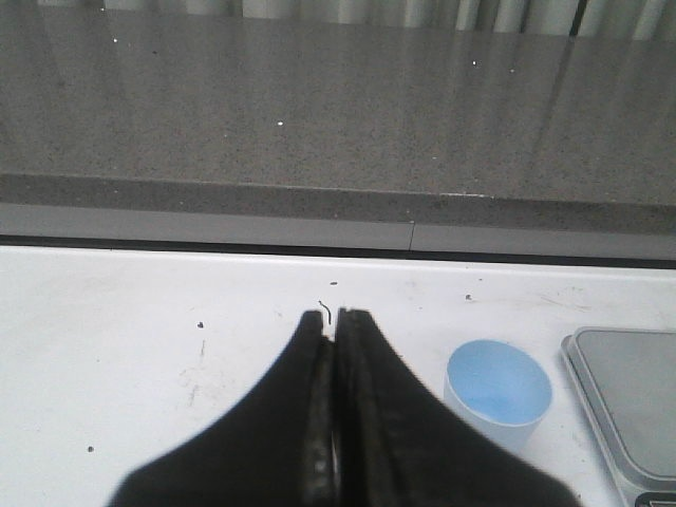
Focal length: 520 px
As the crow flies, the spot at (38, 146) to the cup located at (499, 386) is 54.3 centimeters.
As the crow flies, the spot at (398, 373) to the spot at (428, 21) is 108.7 centimeters.
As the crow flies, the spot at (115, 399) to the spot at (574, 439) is 38.4 centimeters.
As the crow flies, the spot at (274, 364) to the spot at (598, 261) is 60.9 centimeters.
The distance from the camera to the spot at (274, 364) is 9.5 centimeters.
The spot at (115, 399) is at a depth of 44.0 centimeters.
